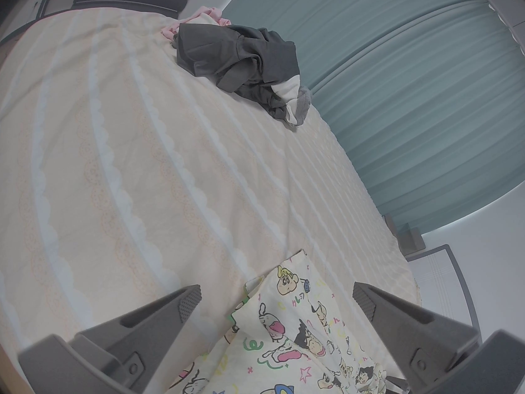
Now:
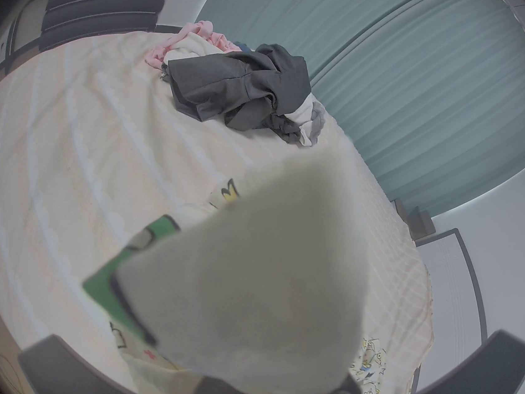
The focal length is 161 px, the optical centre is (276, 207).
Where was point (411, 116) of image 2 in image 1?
[403, 130]
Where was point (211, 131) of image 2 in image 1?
[201, 83]
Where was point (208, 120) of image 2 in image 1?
[201, 76]
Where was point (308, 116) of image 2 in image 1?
[295, 94]
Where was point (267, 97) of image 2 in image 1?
[254, 59]
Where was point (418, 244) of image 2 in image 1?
[407, 259]
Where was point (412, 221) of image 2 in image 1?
[402, 238]
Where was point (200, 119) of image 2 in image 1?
[195, 74]
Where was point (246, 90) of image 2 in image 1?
[237, 50]
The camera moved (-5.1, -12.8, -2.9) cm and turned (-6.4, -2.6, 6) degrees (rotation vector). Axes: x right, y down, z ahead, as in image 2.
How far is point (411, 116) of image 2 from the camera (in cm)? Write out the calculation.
Match in image 1: (403, 130)
Lens distortion: too large to triangulate
Depth ≈ 91.8 cm
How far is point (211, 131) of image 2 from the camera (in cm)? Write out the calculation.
Match in image 1: (201, 83)
Lens distortion: too large to triangulate
Depth ≈ 27.3 cm
